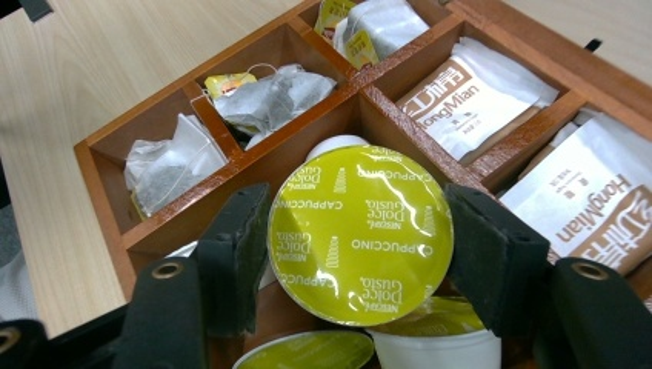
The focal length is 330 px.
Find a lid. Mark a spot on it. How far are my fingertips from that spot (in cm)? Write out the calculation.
Where the fingertips would meet: at (351, 209), depth: about 11.2 cm
Lid: at (360, 234), depth: about 8.0 cm
Ahead = object depth - fingertip depth = 8.0 - 11.2 = -3.2 cm
Right of the fingertips: about 0.0 cm
Down from the fingertips: about 0.3 cm
Straight-line distance = sqrt(ahead^2 + right^2 + down^2) = sqrt((-3.2)^2 + 0.0^2 + 0.3^2) = 3.2 cm
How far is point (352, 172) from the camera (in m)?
0.086
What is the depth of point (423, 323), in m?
0.108
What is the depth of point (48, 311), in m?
0.183
